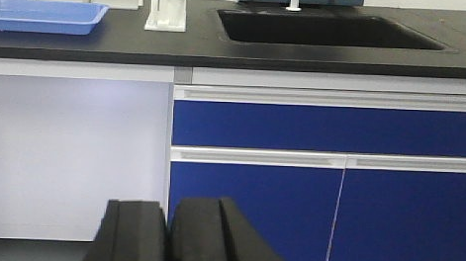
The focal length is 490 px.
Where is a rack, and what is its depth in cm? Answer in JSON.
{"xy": [168, 6], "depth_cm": 119.8}
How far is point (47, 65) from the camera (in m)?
1.008
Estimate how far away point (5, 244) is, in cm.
161.0
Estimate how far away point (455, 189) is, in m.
1.114
